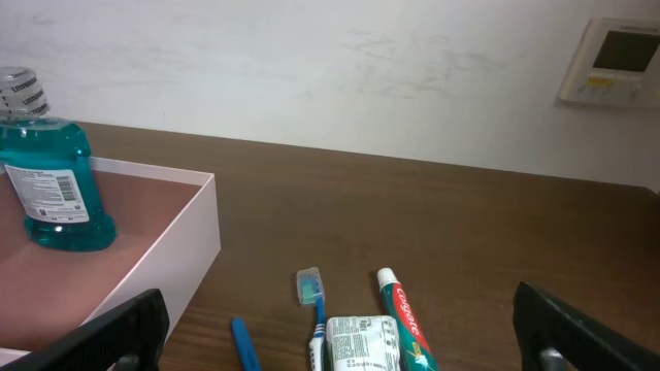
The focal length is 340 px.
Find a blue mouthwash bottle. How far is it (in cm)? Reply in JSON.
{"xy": [44, 144], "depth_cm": 27.6}
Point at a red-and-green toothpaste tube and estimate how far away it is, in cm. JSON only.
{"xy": [416, 351], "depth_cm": 25.5}
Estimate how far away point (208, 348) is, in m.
0.26
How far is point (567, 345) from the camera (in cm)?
7.1
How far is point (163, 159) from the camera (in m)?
0.54
